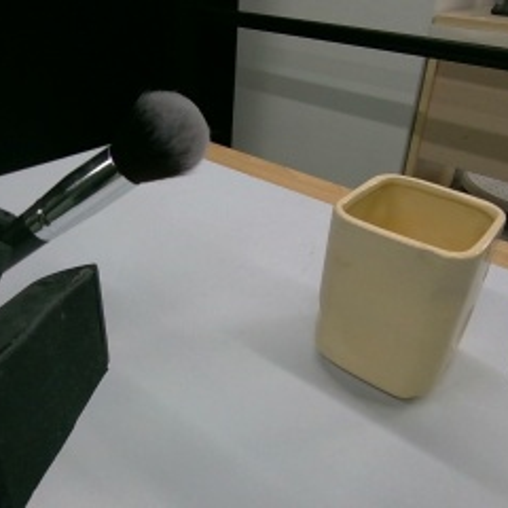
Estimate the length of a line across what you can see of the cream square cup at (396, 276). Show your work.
Real size: about 12.8 cm
Opposite edges: (360, 376), (430, 183)
Apparent size = sqrt((430 - 360)^2 + (376 - 183)^2) = 205 px
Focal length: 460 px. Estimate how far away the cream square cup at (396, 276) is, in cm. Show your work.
Depth = focal length * real size / apparent size = 460 * 12.8 / 205 = 28.7 cm
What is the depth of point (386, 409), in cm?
27.4
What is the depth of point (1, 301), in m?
0.336
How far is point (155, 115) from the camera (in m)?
0.180
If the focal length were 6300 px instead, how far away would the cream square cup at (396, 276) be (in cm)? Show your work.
Depth = focal length * real size / apparent size = 6300 * 12.8 / 205 = 393.4 cm
